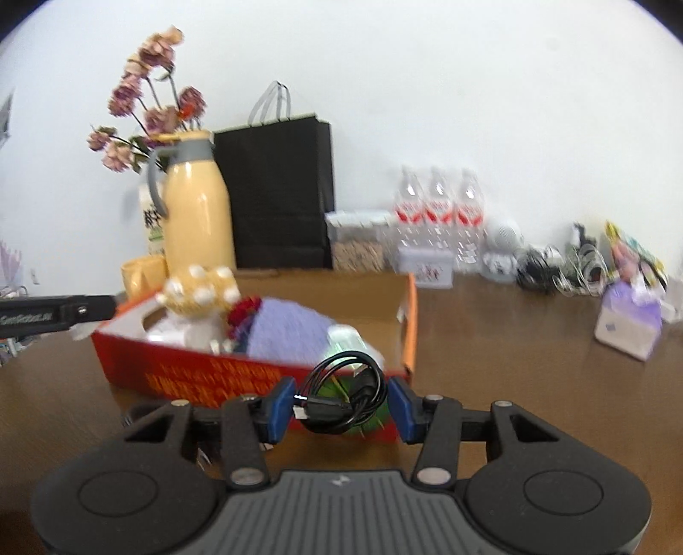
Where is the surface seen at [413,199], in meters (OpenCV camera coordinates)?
(0.149, -0.226, 0.622)

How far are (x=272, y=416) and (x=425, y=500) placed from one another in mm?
59

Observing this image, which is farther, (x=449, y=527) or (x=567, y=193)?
(x=567, y=193)

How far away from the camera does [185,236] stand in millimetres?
508

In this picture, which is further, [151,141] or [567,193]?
[567,193]

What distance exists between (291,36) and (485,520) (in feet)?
2.810

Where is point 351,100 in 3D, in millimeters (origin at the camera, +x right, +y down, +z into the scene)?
(21, -454, 590)

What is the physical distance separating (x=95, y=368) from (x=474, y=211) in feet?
2.304

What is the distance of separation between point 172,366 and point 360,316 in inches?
10.32

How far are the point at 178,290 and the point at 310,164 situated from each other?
373mm

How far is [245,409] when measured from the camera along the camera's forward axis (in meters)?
0.087

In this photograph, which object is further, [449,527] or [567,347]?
[567,347]

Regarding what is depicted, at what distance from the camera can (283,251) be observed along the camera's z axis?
63.3cm

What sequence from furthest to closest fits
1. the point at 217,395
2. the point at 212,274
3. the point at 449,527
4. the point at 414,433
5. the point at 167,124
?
1. the point at 167,124
2. the point at 212,274
3. the point at 217,395
4. the point at 414,433
5. the point at 449,527

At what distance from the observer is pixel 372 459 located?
21.6cm

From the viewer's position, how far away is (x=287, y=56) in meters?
0.566

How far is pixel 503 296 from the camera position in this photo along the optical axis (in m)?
0.524

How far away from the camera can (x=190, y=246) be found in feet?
1.694

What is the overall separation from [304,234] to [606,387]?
564 mm

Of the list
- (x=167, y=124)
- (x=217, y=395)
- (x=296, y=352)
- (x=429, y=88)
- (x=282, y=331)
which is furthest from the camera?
(x=429, y=88)

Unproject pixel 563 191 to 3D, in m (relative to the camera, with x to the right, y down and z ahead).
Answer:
(0.503, -0.267, 0.559)

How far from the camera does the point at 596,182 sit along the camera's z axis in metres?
0.524

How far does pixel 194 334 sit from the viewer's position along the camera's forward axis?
31.5cm
